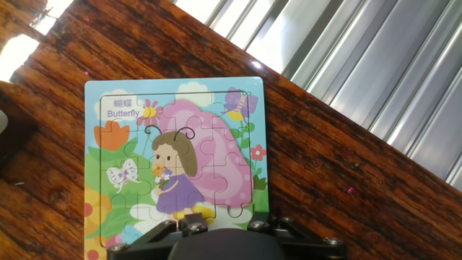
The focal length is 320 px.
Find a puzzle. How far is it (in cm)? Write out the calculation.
Location: (175, 132)
Endpoints: (85, 170), (266, 165)
Span in the image = √((266 − 85)² + (170 − 165)²) = 181 px
Physical span ≈ 14.7 cm
Distance = focal length × physical span / span in the image = 320 × 14.7 / 181 = 26.0 cm
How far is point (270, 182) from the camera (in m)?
0.273
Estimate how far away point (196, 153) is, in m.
0.268
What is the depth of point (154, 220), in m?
0.262
